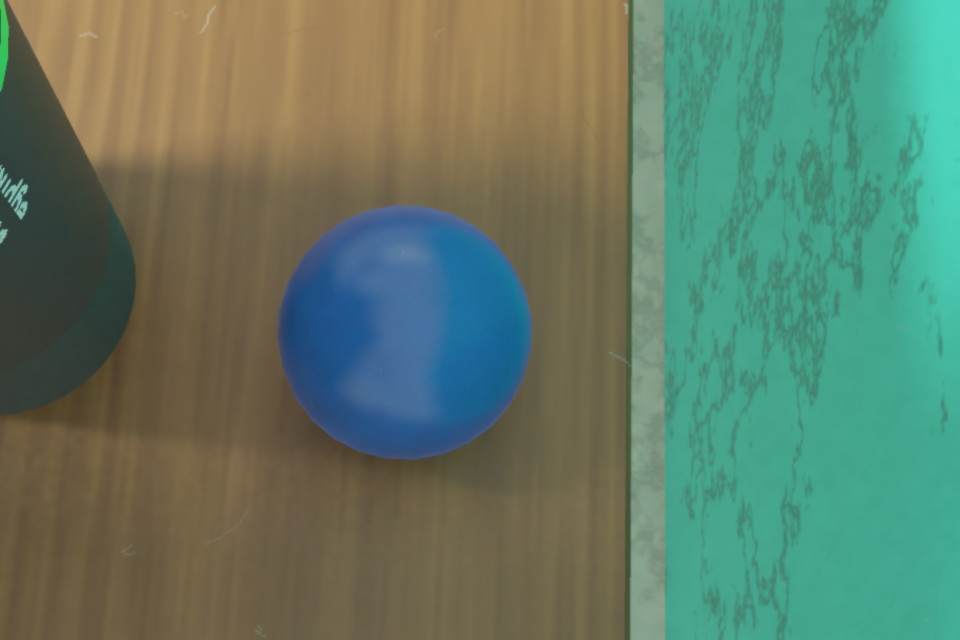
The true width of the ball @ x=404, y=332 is 64 millimetres.
